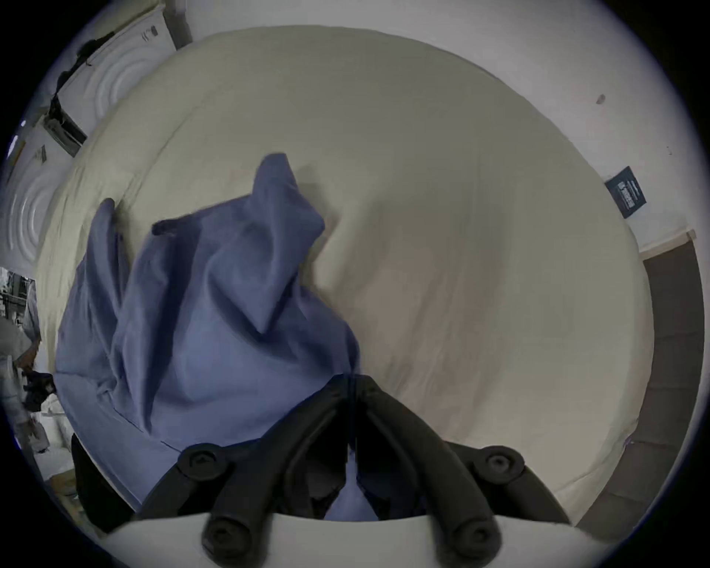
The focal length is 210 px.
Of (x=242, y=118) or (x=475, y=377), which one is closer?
(x=475, y=377)

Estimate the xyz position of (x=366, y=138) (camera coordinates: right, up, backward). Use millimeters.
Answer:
(11, 146, -179)

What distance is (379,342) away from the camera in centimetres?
14.4

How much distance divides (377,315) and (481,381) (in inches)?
4.21

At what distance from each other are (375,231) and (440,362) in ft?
0.369

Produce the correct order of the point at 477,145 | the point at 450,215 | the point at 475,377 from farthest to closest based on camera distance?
the point at 477,145 > the point at 450,215 > the point at 475,377

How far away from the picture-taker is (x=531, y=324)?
15.7cm

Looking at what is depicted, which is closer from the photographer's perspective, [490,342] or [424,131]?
[490,342]

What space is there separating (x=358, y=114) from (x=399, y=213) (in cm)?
14.0

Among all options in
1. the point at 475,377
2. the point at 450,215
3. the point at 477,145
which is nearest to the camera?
the point at 475,377

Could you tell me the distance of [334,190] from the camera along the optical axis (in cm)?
16.2

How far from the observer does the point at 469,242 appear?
0.166 metres

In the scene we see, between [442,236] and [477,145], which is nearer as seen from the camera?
[442,236]

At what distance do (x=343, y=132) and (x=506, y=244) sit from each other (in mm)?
198

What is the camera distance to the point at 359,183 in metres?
0.166

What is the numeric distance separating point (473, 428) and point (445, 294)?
122 mm

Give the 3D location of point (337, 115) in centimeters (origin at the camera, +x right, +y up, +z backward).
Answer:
(-2.0, 18.6, -18.4)

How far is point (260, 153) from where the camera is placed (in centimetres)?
16.4

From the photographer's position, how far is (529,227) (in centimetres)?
18.1

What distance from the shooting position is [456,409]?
13.7cm

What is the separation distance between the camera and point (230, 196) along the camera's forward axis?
0.509ft

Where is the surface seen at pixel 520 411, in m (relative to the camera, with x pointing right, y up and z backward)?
(0.163, -0.125, -0.139)

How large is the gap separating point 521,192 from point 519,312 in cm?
15.7
